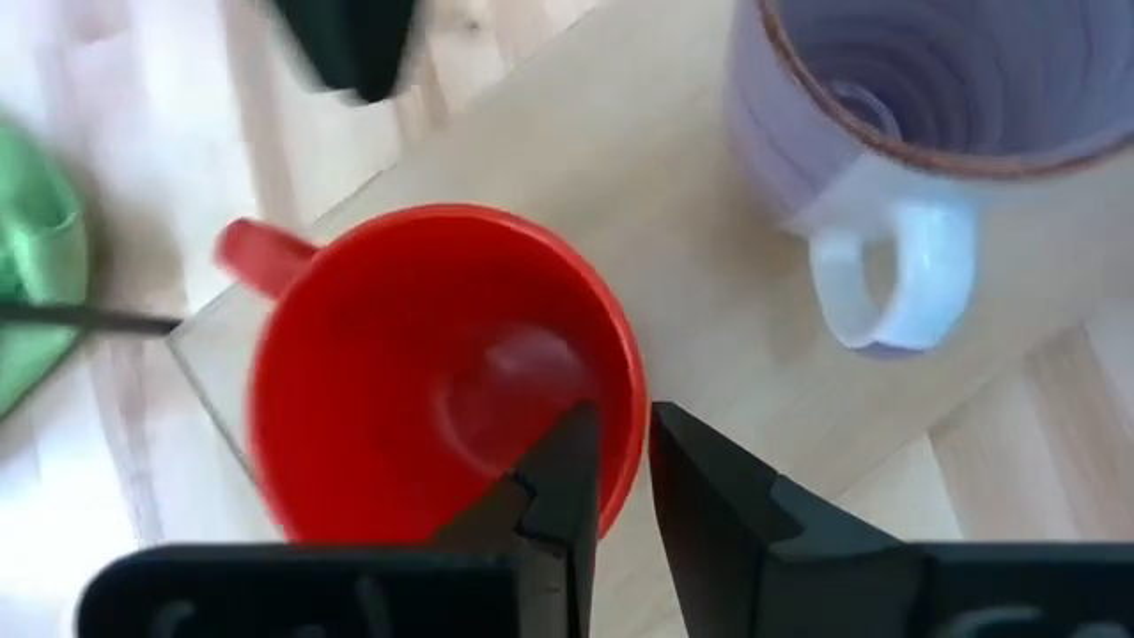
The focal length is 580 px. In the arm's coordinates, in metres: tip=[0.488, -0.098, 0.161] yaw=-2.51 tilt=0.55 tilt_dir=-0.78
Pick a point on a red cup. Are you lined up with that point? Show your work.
Red cup: pixel (408, 383)
Going straight down, the gripper lands at: (629, 431)
Error right in the image ~ -0.063 m
Error up in the image ~ 0.014 m
Image right, in the arm's axes = (cos(yaw), sin(yaw)) = (cos(-2.51), sin(-2.51)) = (-0.807, -0.590)
Image up, in the arm's axes = (-sin(yaw), cos(yaw)) = (0.590, -0.807)
Move = error right * image right + error up * image up = -0.063 * (-0.807, -0.590) + 0.014 * (0.590, -0.807) = (0.059, 0.026) m
Goal = tip + move = (0.488, -0.098) + (0.059, 0.026) = (0.547, -0.072) m
Distance to move = sqrt(0.059**2 + 0.026**2) = 0.064 m
Lined up (within 0.02 m)? 0.064 >= 0.02, so no
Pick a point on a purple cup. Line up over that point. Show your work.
Purple cup: pixel (886, 107)
Going straight down, the gripper lands at: (629, 431)
Error right in the image ~ 0.093 m
Error up in the image ~ 0.110 m
Image right, in the arm's axes = (cos(yaw), sin(yaw)) = (cos(-2.51), sin(-2.51)) = (-0.807, -0.590)
Image up, in the arm's axes = (-sin(yaw), cos(yaw)) = (0.590, -0.807)
Move = error right * image right + error up * image up = 0.093 * (-0.807, -0.590) + 0.110 * (0.590, -0.807) = (-0.010, -0.144) m
Goal = tip + move = (0.488, -0.098) + (-0.010, -0.144) = (0.478, -0.242) m
Distance to move = sqrt((-0.010)**2 + (-0.144)**2) = 0.144 m
Lined up to begin with (within 0.02 m)? 0.144 >= 0.02, so no
